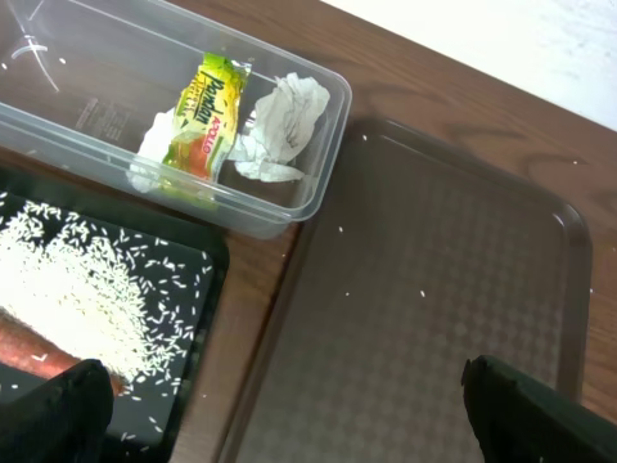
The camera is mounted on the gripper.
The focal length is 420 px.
(1) The spot at (x=337, y=172) is how far from the spot at (x=507, y=299)? I need it in centimetres. Format: JSON
Solution: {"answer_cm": 21.2}
(2) Which is farther away in this picture, the spot at (x=426, y=430) or the spot at (x=507, y=299)? Format: JSON
Solution: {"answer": "spot at (x=507, y=299)"}
(3) Tell me if the spot at (x=449, y=308) is farther away than the spot at (x=455, y=85). Format: JSON
Solution: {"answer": false}
(4) What's the depth of the spot at (x=282, y=395) in this frame? I need it in centimetres. Format: JSON
Solution: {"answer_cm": 34.5}
(5) What's the range from the camera to the spot at (x=608, y=102)? I need it in centimetres. Format: JSON
Solution: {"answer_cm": 51.1}
(6) What's the camera's distance to the spot at (x=337, y=172)? I need it in centimetres. Format: JSON
Solution: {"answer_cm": 42.0}
